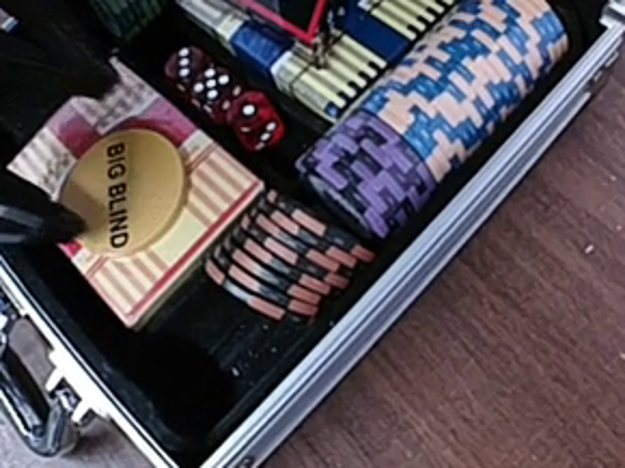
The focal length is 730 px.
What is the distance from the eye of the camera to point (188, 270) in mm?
235

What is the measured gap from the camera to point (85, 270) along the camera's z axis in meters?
0.24

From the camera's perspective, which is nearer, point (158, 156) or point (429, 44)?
point (429, 44)

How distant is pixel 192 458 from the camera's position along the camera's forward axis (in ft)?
0.68

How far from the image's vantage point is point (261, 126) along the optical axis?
10.12 inches

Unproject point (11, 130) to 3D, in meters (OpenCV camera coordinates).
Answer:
(-0.130, -0.045, 0.297)

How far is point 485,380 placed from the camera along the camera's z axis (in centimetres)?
22.3

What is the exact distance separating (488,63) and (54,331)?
0.528 feet

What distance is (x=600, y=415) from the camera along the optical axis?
21.0 centimetres

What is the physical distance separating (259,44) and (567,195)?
0.12 metres

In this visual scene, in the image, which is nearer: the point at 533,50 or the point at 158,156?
the point at 533,50

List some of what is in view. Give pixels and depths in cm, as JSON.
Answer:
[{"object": "case", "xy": [425, 262], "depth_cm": 21.8}]

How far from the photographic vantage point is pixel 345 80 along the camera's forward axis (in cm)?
24.6

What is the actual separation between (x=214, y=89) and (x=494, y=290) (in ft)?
0.40

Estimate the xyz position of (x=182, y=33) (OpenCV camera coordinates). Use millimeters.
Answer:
(-53, -80, 284)

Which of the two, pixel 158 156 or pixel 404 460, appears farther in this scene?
pixel 158 156

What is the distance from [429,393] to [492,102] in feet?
0.31

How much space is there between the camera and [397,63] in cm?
22.9
